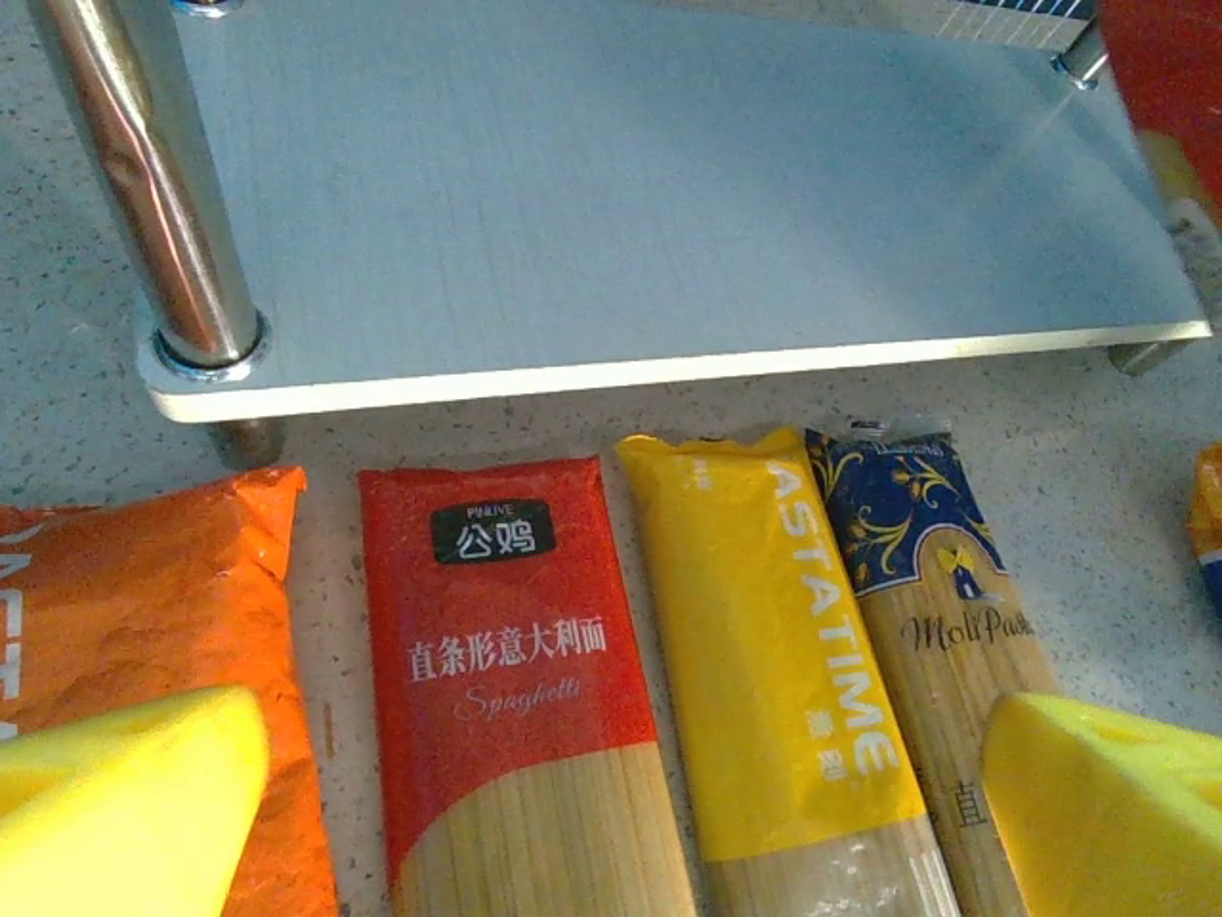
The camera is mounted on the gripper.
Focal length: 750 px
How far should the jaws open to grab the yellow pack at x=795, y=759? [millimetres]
Around 73 mm.
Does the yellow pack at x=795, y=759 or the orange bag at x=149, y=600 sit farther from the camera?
The yellow pack.
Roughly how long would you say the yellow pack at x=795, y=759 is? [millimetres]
Around 141 mm.
